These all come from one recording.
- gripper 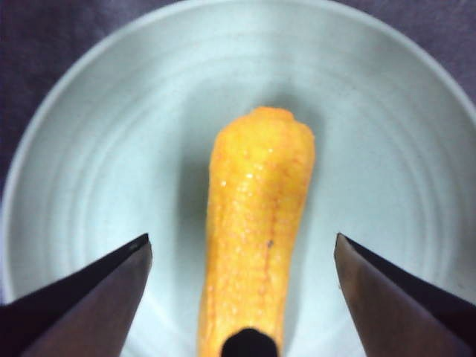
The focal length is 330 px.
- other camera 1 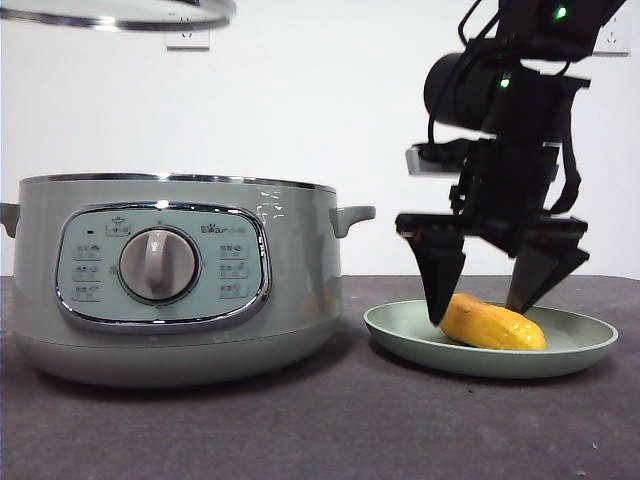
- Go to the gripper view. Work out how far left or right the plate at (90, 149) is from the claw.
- 2.6 inches left.
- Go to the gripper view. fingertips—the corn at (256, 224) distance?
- 0.8 inches.
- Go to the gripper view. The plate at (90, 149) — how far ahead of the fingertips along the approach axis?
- 0.9 inches.
